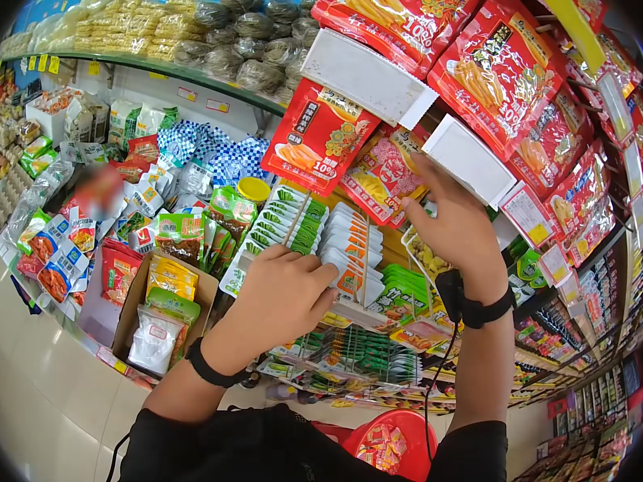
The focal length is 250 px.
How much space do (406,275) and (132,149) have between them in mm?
1078

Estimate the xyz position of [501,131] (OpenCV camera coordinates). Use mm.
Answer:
(168, -103, 169)

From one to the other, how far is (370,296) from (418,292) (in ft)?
0.36

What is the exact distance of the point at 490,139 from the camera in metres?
0.18

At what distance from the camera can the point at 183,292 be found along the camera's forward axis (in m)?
0.50

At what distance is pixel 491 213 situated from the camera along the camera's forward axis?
27.0 cm

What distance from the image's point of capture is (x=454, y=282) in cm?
27.1

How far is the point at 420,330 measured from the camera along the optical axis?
0.35 m

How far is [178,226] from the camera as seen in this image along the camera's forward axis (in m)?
0.55

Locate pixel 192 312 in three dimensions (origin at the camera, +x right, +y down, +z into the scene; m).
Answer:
(-0.303, 0.167, 0.508)

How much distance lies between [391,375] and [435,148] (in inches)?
27.61

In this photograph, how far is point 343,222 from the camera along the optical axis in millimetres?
478

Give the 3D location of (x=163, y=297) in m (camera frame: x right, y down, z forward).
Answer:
(-0.361, 0.130, 0.474)

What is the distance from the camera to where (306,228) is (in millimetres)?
431

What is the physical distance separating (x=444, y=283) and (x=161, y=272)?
22.18 inches

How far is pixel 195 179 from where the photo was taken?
77.4cm

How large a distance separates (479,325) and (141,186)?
35.57 inches
